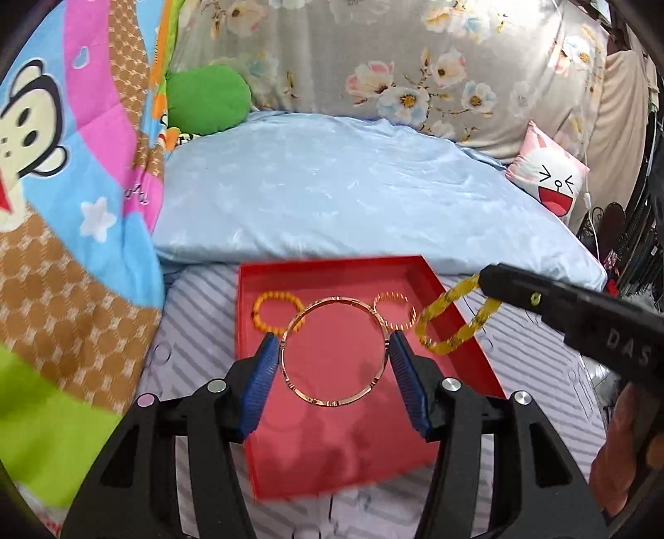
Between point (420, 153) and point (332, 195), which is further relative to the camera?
point (420, 153)

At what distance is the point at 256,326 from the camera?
273 mm

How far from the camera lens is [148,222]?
306 millimetres

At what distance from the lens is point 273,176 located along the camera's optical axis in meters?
0.467

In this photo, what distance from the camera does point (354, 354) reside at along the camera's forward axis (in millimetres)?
268

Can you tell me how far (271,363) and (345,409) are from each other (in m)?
0.157

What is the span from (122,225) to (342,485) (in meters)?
0.402

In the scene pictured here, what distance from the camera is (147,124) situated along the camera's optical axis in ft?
1.285

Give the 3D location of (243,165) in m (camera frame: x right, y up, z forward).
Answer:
(-0.190, 0.224, 0.492)

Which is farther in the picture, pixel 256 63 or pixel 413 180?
pixel 256 63

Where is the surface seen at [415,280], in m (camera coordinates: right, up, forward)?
(0.117, -0.015, 0.348)

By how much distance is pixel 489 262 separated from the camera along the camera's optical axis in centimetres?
38.8

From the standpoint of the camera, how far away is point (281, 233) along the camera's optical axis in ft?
1.116

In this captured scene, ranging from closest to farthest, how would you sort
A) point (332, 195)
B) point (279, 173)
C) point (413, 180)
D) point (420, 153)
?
point (332, 195) → point (279, 173) → point (413, 180) → point (420, 153)

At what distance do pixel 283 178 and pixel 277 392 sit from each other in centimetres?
38.5

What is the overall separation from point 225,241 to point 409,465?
1.103ft

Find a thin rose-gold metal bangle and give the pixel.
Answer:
(335,351)

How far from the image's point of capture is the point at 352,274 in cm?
32.7
